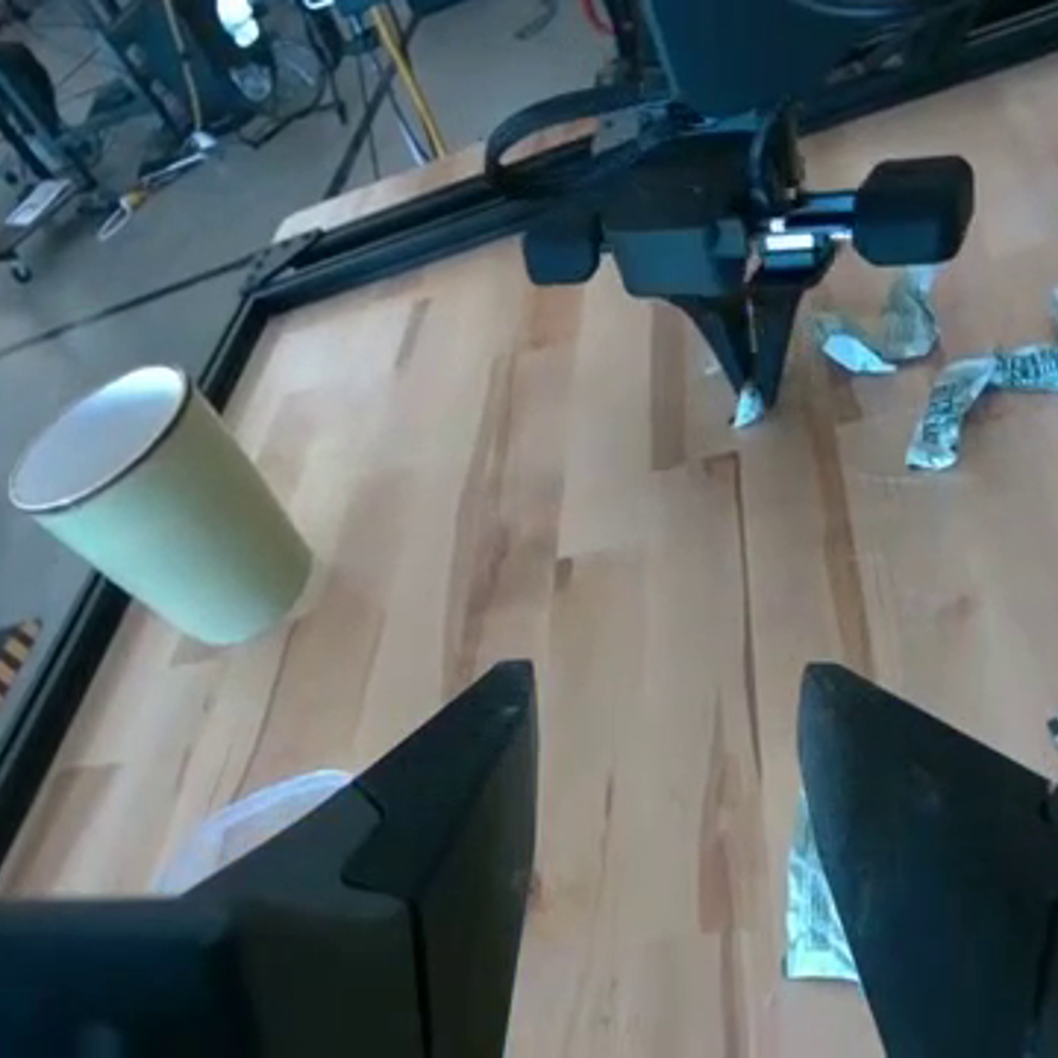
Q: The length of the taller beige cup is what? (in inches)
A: 5.5 inches
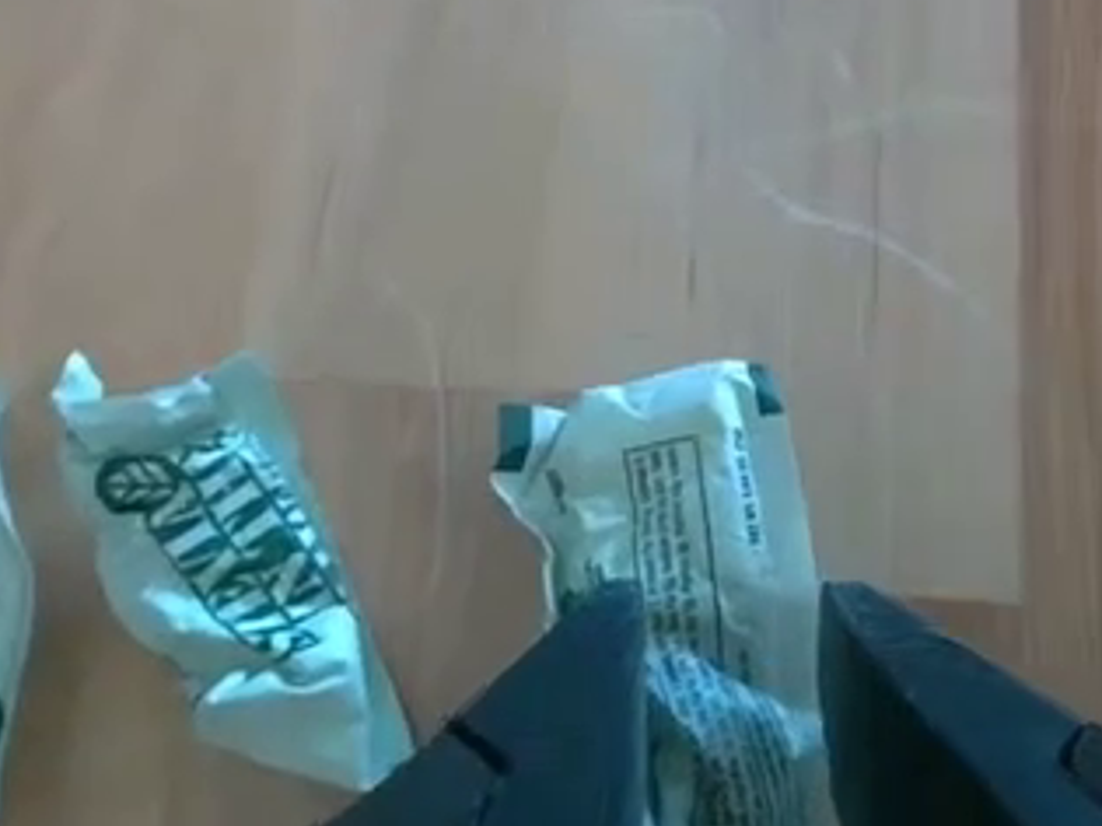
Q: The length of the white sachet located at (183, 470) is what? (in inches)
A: 1.6 inches
